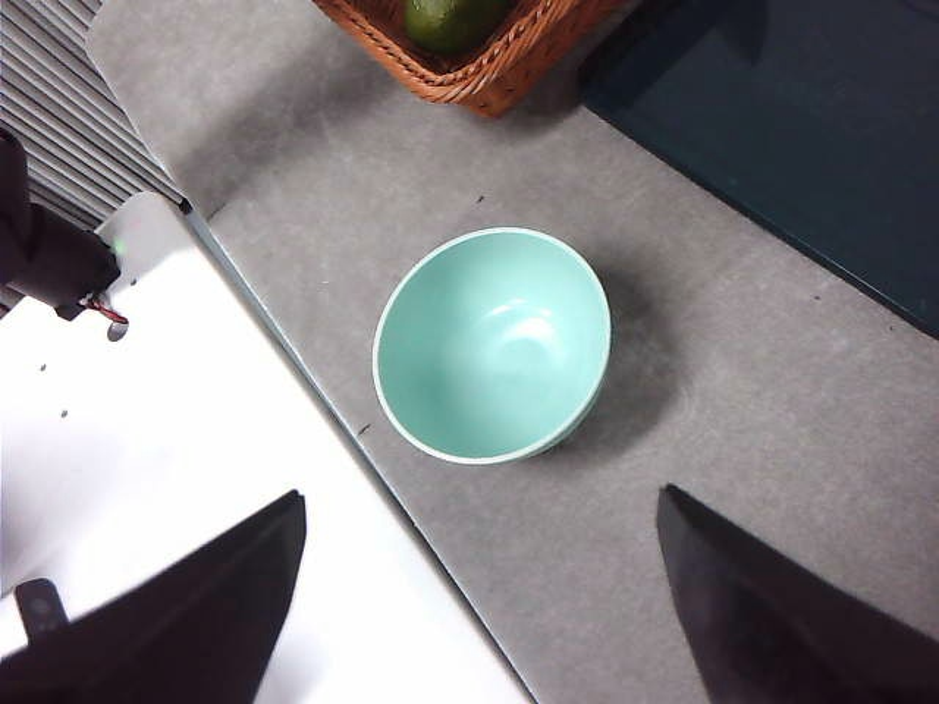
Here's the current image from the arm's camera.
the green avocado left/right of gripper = left
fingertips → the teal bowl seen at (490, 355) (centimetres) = 24.8
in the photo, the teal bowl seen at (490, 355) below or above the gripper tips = above
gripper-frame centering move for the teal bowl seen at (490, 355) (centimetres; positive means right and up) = (0.5, -6.5)
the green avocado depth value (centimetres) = 43.6
